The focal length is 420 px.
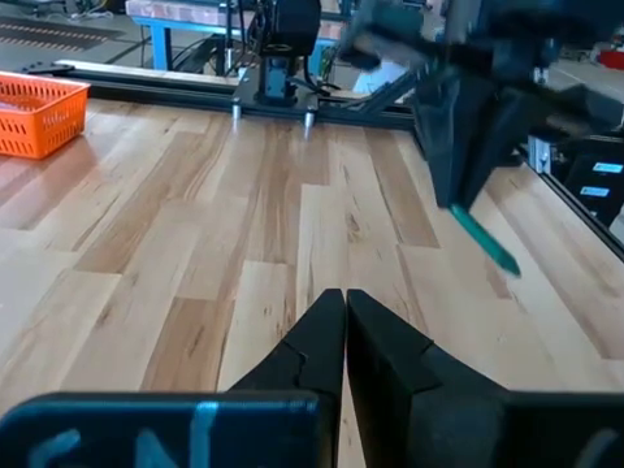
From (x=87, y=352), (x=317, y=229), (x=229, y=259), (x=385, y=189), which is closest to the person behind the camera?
(x=87, y=352)

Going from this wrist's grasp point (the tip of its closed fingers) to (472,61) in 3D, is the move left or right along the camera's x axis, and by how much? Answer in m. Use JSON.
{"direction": "right", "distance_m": 0.080}

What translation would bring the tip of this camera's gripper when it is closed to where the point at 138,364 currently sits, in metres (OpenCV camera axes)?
(-0.117, 0.060, 0.148)

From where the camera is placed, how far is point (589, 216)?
0.482 m

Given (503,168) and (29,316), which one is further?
(503,168)

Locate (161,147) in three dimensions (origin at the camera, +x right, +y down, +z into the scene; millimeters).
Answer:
(-182, -105, 511)

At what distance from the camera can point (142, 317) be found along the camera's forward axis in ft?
0.942

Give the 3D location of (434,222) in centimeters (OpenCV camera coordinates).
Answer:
(12.6, -1.1, 43.3)

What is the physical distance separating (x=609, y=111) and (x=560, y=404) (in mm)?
296

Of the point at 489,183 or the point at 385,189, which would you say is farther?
the point at 489,183

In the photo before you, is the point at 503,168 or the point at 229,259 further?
the point at 503,168

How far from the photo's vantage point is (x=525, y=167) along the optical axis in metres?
0.584

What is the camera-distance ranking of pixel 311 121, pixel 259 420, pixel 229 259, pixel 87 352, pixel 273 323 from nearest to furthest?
1. pixel 259 420
2. pixel 87 352
3. pixel 273 323
4. pixel 229 259
5. pixel 311 121

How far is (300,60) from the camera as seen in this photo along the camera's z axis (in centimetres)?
61.6

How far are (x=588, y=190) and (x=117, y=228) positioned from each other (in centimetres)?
70.2

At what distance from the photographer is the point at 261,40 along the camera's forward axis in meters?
0.588

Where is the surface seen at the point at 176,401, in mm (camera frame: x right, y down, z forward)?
(-11, 14, 34)

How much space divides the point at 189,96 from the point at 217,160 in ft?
0.638

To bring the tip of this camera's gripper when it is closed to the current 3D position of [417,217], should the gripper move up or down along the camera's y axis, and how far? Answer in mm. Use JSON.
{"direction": "up", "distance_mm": 37}

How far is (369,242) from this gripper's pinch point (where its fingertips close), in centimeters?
28.5

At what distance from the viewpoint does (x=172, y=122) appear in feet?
1.908

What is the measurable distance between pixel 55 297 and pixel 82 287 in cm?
1.8

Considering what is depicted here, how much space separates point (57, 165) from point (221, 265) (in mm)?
244

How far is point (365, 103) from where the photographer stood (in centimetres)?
64.2

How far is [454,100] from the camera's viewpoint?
238 millimetres

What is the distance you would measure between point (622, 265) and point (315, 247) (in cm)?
30.0

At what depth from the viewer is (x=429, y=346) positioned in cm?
7.3
